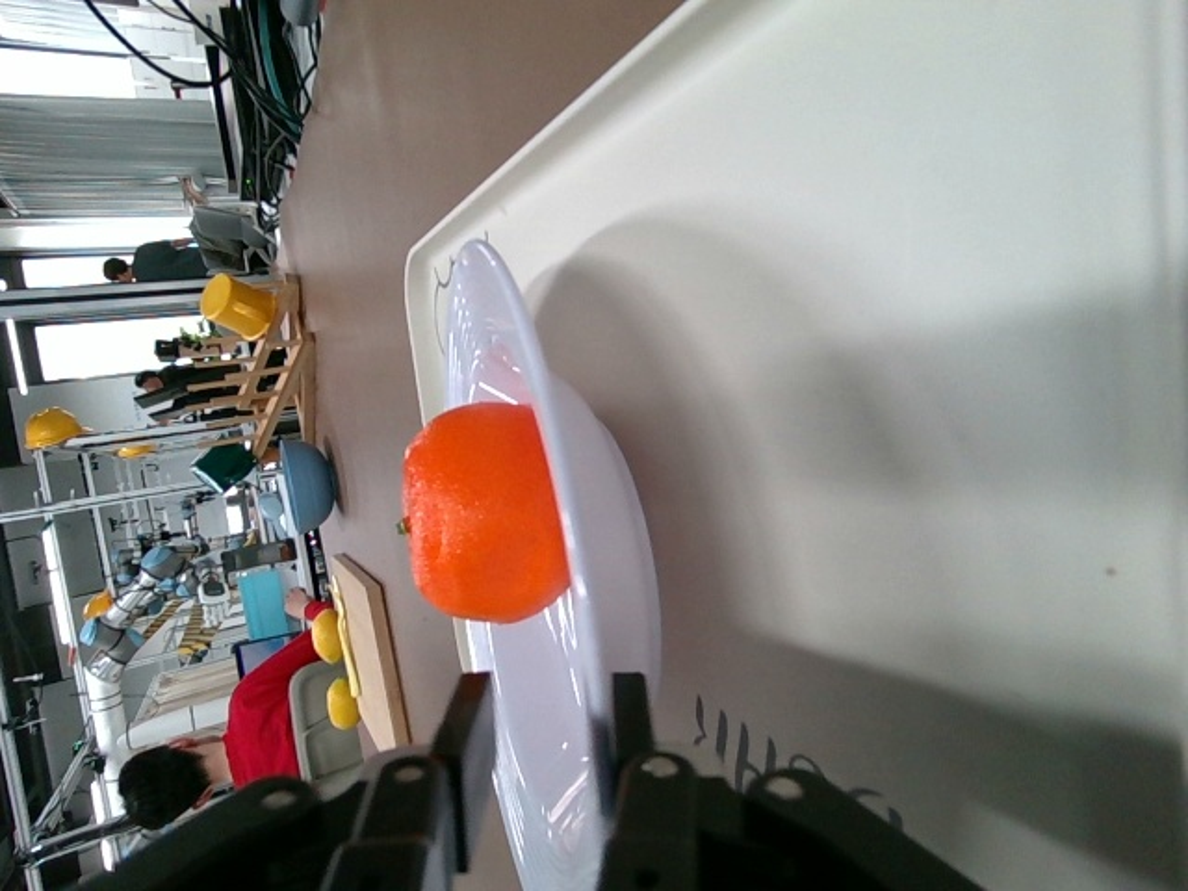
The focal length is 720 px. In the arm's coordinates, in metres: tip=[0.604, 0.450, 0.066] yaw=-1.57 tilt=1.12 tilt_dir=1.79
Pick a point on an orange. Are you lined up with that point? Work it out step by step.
Orange: at (487, 515)
Where the gripper would land if lowered straight down: (759, 641)
Error right in the image ≈ -0.051 m
Error up in the image ≈ 0.028 m
Image right, in the arm's axes = (cos(yaw), sin(yaw)) = (cos(-1.57), sin(-1.57)) = (0.001, -1.000)
Image up, in the arm's axes = (-sin(yaw), cos(yaw)) = (1.000, 0.001)
Move = error right · image right + error up · image up = -0.051 · (0.001, -1.000) + 0.028 · (1.000, 0.001) = (0.028, 0.051) m
New position = tip + move = (0.604, 0.450) + (0.028, 0.051) = (0.632, 0.501) m
Distance to move = √(0.028² + 0.051²) = 0.058 m
Lined up (within 0.02 m)? 0.058 ≥ 0.02, so no
